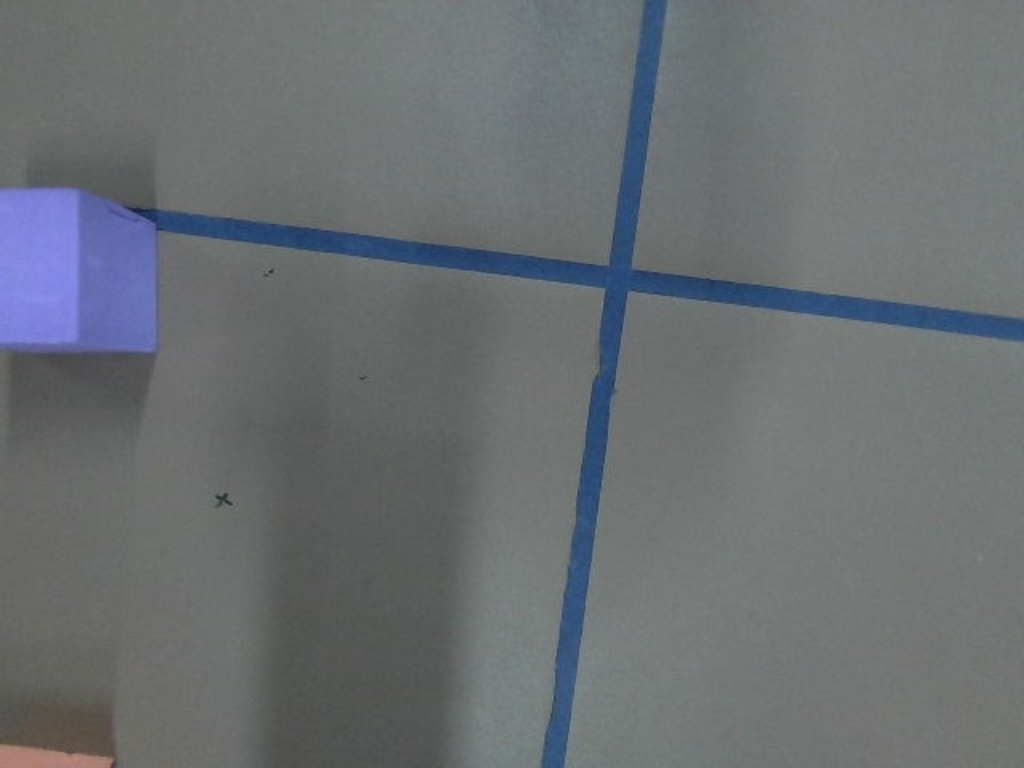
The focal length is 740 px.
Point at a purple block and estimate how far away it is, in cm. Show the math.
Location: (76, 252)
Edges: (78, 191), (78, 351)
Span in pixels = 351 − 191 = 160 px
Actual span ≈ 6.1 cm
Depth = focal length × actual span / span in pixels = 740 × 6.1 / 160 = 28.2 cm
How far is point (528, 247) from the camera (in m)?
0.34
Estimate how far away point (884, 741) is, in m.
0.33
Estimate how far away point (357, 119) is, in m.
0.34
